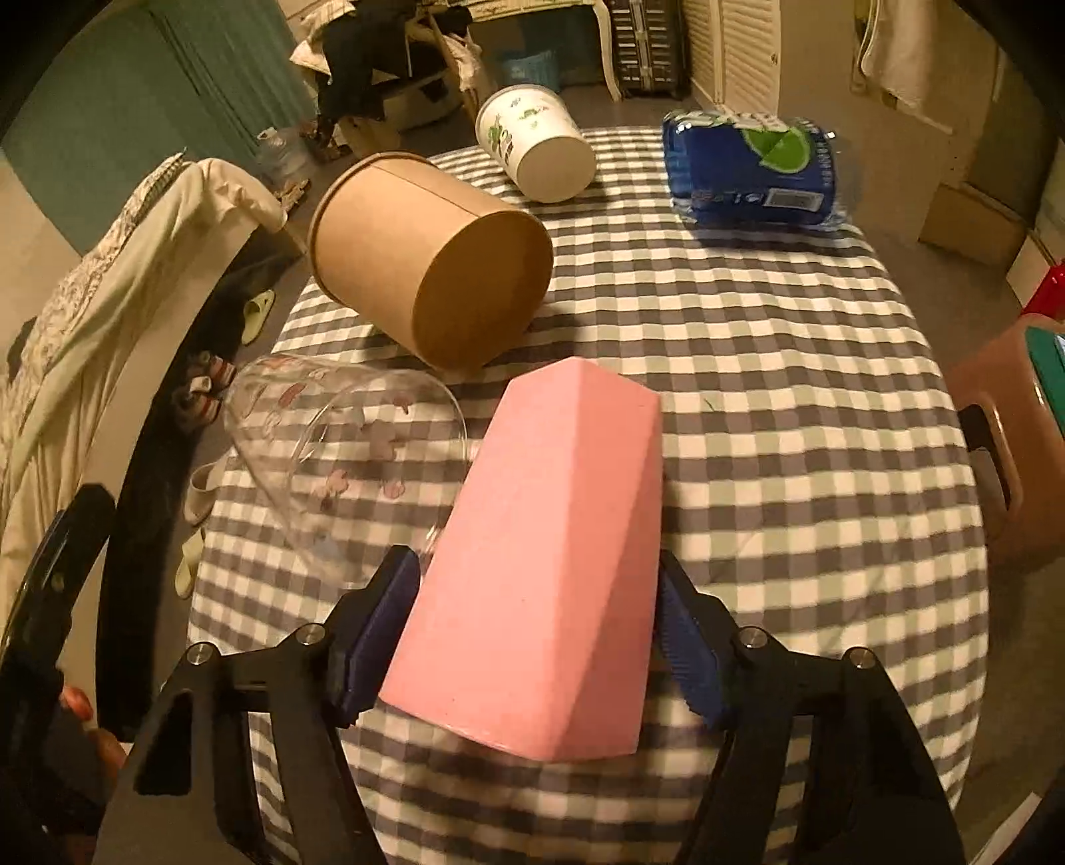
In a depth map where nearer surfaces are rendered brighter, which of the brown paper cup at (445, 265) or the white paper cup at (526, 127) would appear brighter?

The brown paper cup

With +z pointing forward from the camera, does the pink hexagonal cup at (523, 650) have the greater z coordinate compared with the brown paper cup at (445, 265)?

No

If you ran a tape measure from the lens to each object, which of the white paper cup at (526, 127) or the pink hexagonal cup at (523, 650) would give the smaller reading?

The pink hexagonal cup

